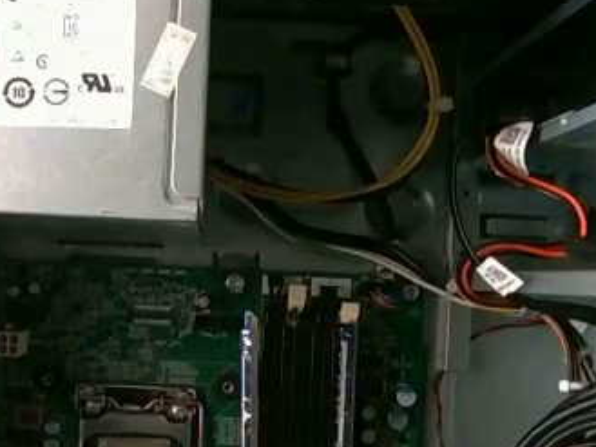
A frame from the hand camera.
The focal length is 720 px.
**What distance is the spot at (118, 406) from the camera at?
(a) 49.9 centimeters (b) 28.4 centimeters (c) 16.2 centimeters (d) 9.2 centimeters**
(b)

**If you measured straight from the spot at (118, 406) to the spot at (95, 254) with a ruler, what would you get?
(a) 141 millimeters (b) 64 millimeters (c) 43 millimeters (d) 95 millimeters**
(b)

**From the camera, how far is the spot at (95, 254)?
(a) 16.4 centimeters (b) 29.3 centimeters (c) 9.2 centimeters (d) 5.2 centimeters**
(b)

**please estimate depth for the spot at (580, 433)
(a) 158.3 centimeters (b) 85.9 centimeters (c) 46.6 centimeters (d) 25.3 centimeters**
(d)

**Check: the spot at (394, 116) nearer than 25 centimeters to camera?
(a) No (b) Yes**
(a)

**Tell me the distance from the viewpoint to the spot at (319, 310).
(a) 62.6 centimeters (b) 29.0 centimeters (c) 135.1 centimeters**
(b)

